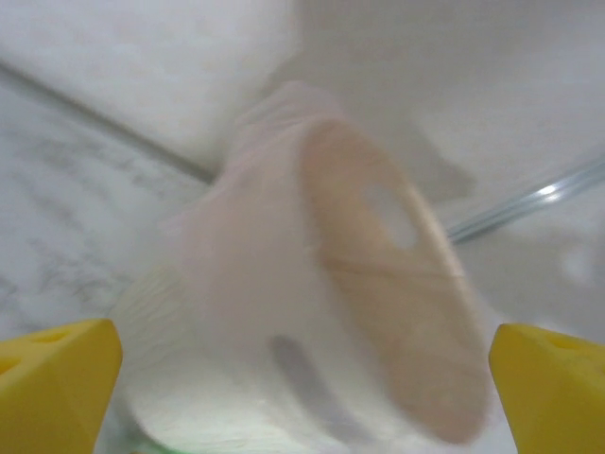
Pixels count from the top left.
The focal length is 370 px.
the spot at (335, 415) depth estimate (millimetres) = 198
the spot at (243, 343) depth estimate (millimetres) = 219
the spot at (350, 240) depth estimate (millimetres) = 437
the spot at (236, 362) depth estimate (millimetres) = 226
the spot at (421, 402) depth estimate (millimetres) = 322
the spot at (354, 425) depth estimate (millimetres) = 192
